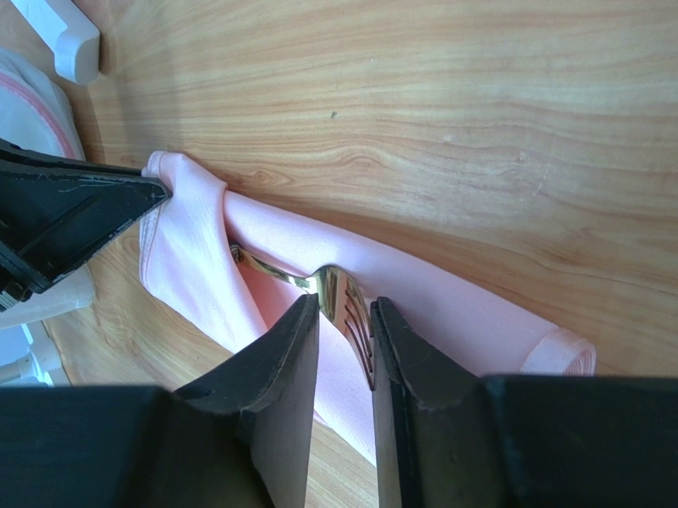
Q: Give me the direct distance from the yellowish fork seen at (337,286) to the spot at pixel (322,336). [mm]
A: About 23 millimeters, straight-line.
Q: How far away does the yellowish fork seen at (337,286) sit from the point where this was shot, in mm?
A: Maybe 165 millimeters.
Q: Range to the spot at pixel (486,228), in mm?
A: It's about 141 millimeters away.
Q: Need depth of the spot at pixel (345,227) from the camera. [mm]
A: That's 184 millimeters.
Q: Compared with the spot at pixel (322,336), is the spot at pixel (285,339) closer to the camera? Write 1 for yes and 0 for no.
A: 1
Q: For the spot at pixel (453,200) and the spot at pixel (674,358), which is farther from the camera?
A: It's the spot at pixel (453,200).
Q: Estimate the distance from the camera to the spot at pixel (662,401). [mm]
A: I'd say 32 millimeters.
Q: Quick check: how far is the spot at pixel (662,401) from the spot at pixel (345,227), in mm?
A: approx 155 millimeters
